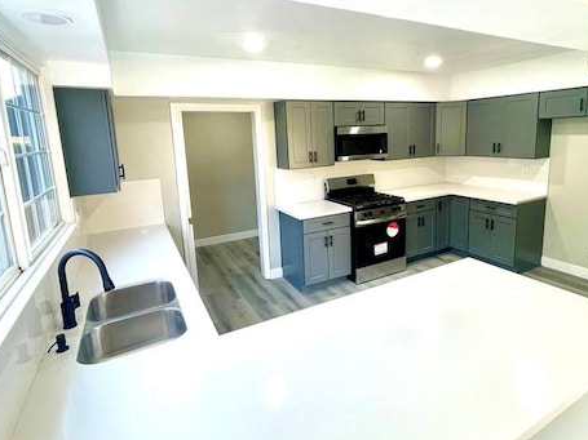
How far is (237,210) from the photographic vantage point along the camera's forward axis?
18.4 feet

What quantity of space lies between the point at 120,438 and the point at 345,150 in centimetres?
325

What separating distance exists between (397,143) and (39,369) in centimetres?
379

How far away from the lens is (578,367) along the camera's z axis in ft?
3.52

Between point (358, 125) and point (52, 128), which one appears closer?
point (52, 128)

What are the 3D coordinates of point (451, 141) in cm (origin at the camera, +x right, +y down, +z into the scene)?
(211, -106, 416)

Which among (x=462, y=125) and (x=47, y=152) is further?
(x=462, y=125)

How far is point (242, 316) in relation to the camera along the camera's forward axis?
3.33m

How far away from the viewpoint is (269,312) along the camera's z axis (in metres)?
3.38

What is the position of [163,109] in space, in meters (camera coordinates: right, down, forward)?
(-1.28, -1.12, 3.24)

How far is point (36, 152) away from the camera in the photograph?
1.93m

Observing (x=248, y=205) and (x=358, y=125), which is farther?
(x=248, y=205)

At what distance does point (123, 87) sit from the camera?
2696 millimetres

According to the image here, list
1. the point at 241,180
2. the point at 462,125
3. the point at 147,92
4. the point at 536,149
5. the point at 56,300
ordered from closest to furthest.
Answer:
the point at 56,300 → the point at 147,92 → the point at 536,149 → the point at 462,125 → the point at 241,180

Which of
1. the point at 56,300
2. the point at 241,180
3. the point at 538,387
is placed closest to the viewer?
the point at 538,387

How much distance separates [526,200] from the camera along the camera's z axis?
3495 millimetres

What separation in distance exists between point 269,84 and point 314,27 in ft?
3.44

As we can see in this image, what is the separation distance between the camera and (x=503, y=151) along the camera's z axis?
369 centimetres

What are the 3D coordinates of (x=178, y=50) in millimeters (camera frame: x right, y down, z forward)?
(-954, -1431, 2684)

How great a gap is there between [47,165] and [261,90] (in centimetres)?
179

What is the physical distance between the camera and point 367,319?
142 cm

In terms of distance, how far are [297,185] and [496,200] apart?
2.29 metres

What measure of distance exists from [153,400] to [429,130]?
421 centimetres
